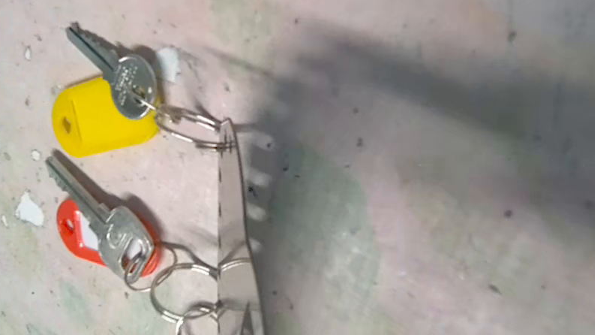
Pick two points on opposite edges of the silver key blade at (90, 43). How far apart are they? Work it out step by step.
True size ≈ 2.1 cm
Edges: (73, 24), (115, 69)
Apparent size = √((115 − 73)² + (69 − 24)²) = 62 px
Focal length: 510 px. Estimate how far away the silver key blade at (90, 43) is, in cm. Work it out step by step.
Distance from the camera = focal length × true size / apparent size = 510 × 2.1 / 62 = 17.3 cm
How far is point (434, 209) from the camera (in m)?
0.126
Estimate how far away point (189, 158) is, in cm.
15.7
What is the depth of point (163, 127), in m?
0.158
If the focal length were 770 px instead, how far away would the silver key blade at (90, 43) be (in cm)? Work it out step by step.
Distance from the camera = focal length × true size / apparent size = 770 × 2.1 / 62 = 26.1 cm
